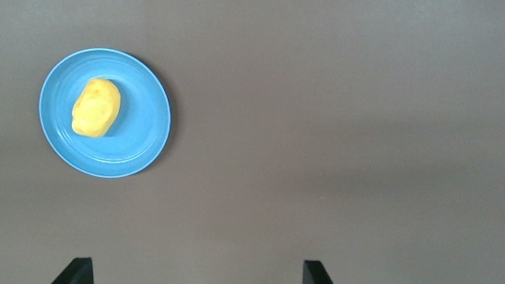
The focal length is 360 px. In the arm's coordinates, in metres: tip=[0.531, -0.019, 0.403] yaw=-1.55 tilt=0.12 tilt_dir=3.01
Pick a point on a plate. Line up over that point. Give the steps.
Plate: at (135, 138)
Spot straight below the gripper: (220, 117)
Offset right in the picture ≈ -0.133 m
Offset up in the picture ≈ -0.032 m
Picture right, in the arm's axes = (cos(yaw), sin(yaw)) = (cos(-1.55), sin(-1.55)) = (0.021, -1.000)
Picture up, in the arm's axes = (-sin(yaw), cos(yaw)) = (1.000, 0.021)
Move = offset right * picture right + offset up * picture up = -0.133 * (0.021, -1.000) + (-0.032) * (1.000, 0.021) = (-0.035, 0.132) m
Target = tip + move = (0.531, -0.019) + (-0.035, 0.132) = (0.496, 0.113) m
Distance to move = sqrt((-0.035)^2 + 0.132^2) = 0.137 m
Lined up already (within 0.02 m)? 0.137 >= 0.02, so no
